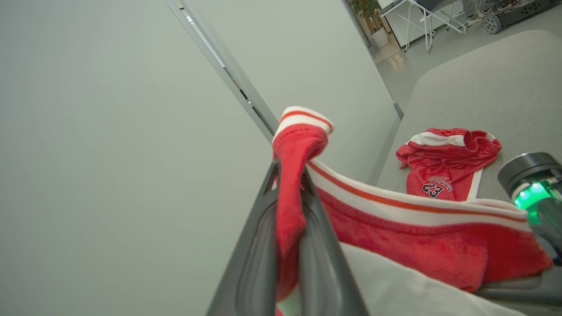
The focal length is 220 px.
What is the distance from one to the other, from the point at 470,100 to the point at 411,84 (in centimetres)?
162.4

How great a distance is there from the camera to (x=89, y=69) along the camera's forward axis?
44.7 centimetres

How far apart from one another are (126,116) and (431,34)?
3246 mm

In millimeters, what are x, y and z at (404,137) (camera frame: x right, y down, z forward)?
(428, -110, 748)

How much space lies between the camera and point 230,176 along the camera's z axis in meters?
0.634

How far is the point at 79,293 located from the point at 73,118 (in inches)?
13.69

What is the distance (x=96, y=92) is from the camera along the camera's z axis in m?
0.451

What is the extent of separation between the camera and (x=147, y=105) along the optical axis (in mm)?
517

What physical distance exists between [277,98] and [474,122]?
0.587 metres

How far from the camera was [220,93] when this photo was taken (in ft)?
2.152

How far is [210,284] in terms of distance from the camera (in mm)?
552

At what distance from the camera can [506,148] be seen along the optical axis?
0.423 meters

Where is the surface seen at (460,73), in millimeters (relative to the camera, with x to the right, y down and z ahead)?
(702, -375, 812)

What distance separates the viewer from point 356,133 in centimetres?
102.6

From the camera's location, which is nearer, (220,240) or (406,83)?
(220,240)

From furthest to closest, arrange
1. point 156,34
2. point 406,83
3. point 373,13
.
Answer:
point 373,13 → point 406,83 → point 156,34

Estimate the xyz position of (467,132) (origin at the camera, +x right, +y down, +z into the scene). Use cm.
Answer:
(39.3, -7.6, 44.2)

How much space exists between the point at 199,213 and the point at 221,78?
412 millimetres

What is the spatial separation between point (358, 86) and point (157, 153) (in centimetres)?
98.9

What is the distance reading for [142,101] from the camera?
511 millimetres

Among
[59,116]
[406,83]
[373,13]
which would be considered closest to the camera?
[59,116]

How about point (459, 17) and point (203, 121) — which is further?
point (459, 17)

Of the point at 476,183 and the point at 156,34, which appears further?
the point at 156,34
